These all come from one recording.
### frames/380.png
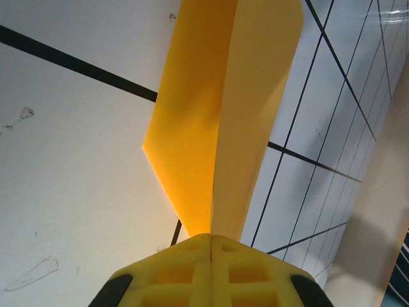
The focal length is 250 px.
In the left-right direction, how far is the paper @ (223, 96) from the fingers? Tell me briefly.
Just about 0.8 cm to the right.

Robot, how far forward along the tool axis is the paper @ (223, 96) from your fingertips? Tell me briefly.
5.3 cm ahead.

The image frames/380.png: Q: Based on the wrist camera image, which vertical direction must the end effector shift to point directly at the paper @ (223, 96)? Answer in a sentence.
Go up to aim at the paper @ (223, 96).

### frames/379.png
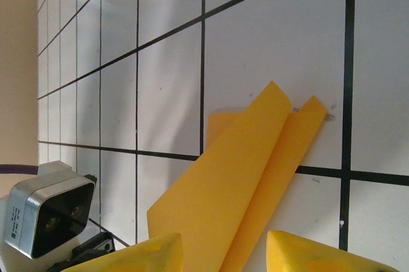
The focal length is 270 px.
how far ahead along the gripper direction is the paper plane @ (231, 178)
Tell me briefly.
Roughly 5.0 cm ahead of the tips.

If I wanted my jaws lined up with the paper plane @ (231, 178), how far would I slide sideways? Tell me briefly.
0.5 cm to the right, approximately.

